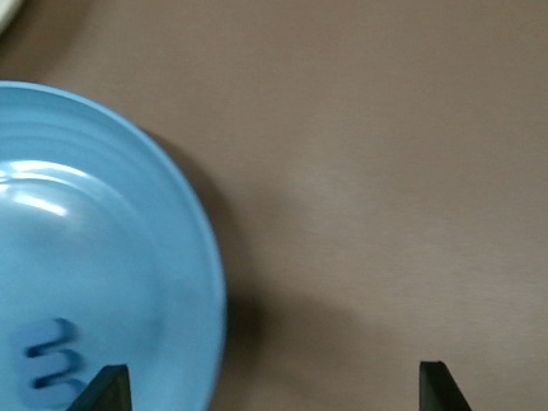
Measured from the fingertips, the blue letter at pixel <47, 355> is one hundred fifteen millimetres away.
